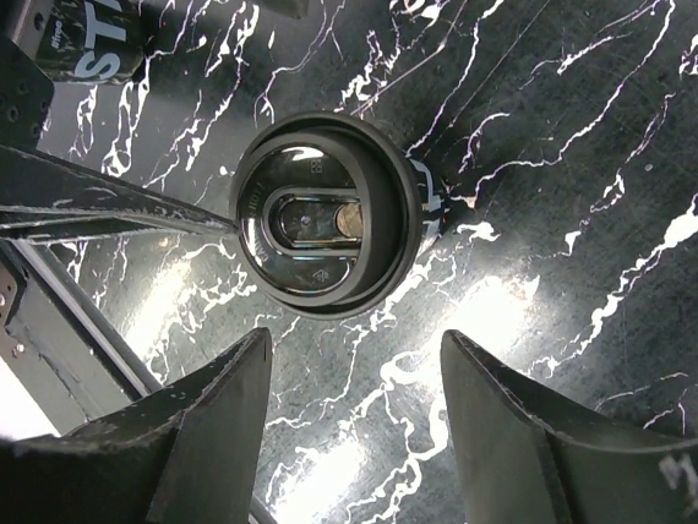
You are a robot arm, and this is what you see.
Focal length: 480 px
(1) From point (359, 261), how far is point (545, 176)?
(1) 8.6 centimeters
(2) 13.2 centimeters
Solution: (2) 13.2 centimeters
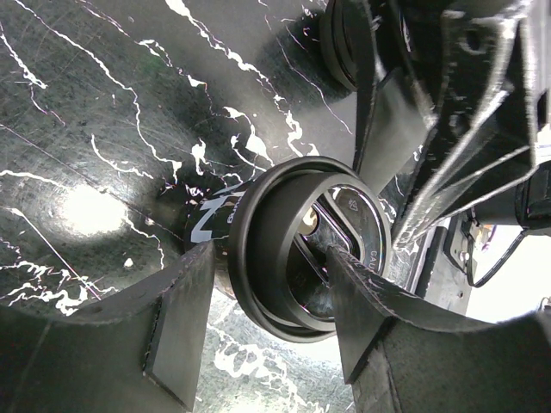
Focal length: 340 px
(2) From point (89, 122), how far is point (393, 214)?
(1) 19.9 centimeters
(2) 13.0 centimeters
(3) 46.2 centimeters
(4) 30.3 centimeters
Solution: (4) 30.3 centimeters
